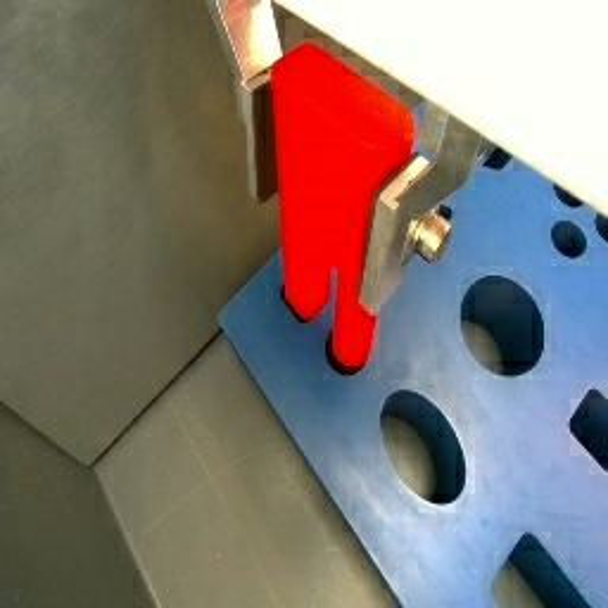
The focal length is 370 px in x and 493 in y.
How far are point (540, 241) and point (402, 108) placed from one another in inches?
5.38

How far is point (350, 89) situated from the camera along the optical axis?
11.8cm

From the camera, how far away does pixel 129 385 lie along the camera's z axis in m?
0.225

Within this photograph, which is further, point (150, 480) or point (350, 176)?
point (150, 480)

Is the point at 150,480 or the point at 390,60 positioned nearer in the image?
the point at 390,60

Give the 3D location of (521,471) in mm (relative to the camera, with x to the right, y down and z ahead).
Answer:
(102, 56, 168)

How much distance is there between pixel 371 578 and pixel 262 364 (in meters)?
0.106

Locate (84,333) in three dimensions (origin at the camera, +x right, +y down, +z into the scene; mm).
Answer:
(-120, 12, 209)

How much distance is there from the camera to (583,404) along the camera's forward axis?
0.182 m

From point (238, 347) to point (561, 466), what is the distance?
6.20 inches

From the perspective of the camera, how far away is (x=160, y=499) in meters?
0.221

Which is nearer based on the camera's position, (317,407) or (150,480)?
(317,407)

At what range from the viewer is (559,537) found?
0.158m

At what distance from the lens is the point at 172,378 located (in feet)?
0.777

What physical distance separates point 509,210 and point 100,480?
0.887 feet

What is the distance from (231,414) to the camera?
0.234 meters

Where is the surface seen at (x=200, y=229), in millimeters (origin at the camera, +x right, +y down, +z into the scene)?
(-59, -35, 227)

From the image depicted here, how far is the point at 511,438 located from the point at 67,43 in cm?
25.7

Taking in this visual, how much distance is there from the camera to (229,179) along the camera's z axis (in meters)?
0.229

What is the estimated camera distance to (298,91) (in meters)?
0.119

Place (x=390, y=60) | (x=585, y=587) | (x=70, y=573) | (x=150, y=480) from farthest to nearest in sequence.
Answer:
1. (x=150, y=480)
2. (x=70, y=573)
3. (x=585, y=587)
4. (x=390, y=60)

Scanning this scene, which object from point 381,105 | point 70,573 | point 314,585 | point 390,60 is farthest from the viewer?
point 314,585

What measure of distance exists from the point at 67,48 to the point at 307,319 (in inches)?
6.14
